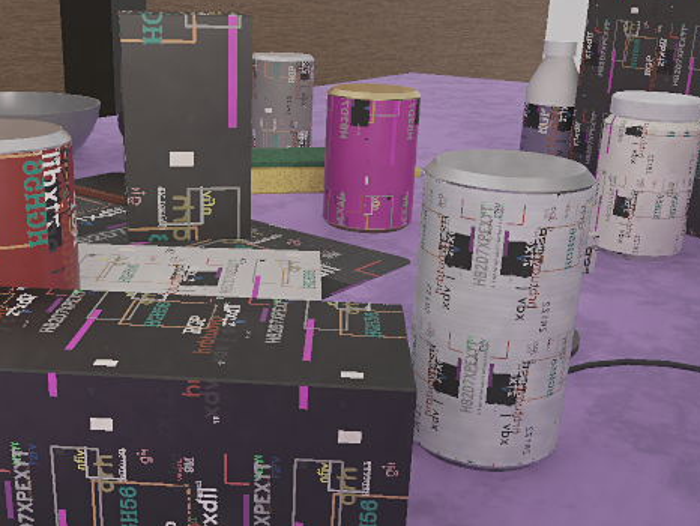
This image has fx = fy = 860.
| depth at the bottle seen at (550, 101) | 826 mm |
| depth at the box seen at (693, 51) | 707 mm |
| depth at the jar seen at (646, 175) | 628 mm |
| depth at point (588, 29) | 793 mm |
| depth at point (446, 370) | 343 mm |
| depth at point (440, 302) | 339 mm |
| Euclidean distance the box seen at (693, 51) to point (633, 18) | 68 mm |
